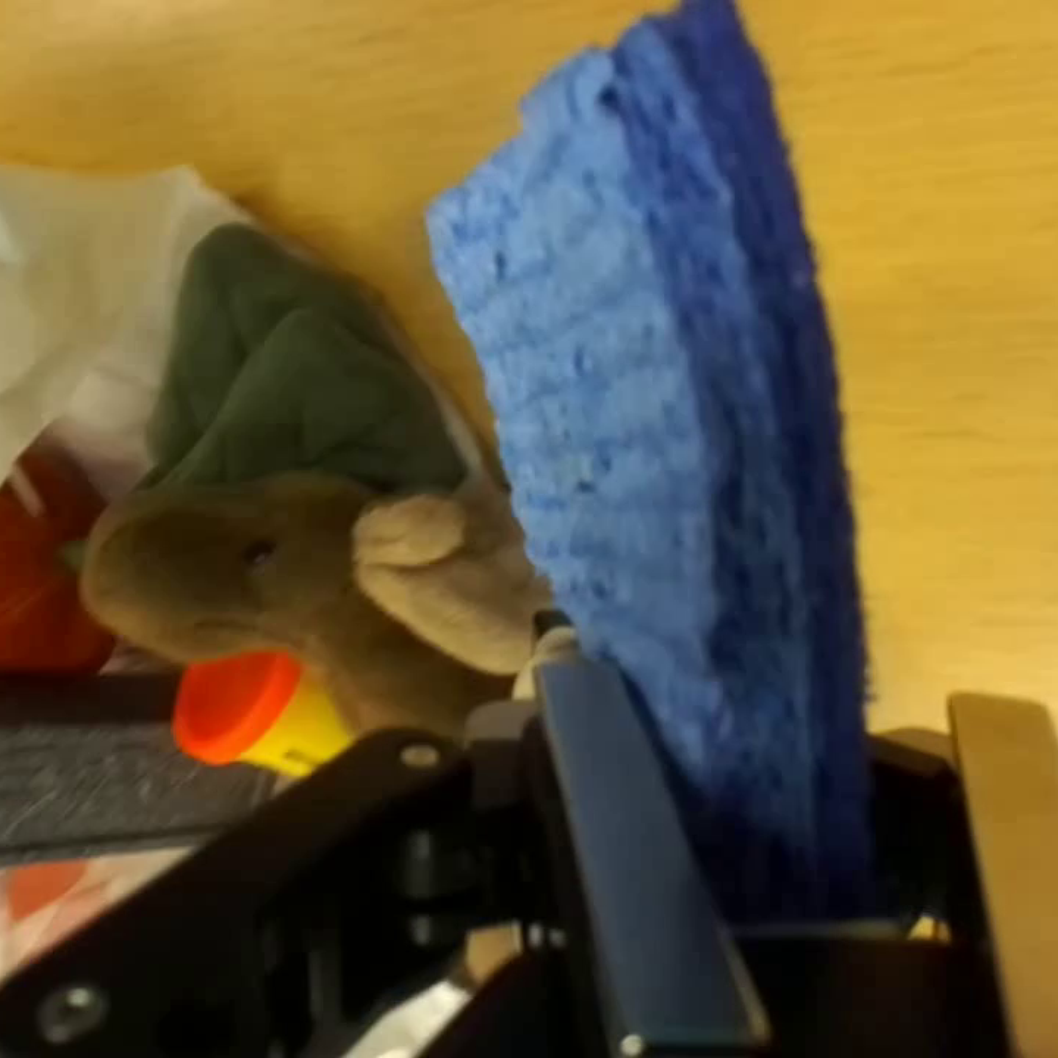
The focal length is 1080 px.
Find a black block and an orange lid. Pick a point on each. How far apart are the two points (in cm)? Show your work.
Black block: pixel (38, 781), depth ~ 29.5 cm
Orange lid: pixel (246, 713), depth ~ 27.7 cm
Offset in the image plane ~ 6.3 cm
Depth offset = 29.5 - 27.7 = 1.8 cm
Total distance = sqrt(offset in the image plane**2 + depth offset**2) = sqrt(6.3**2 + 1.8**2) = 6.6 cm
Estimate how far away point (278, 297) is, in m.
0.27
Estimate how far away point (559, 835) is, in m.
0.10
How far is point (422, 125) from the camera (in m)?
0.26
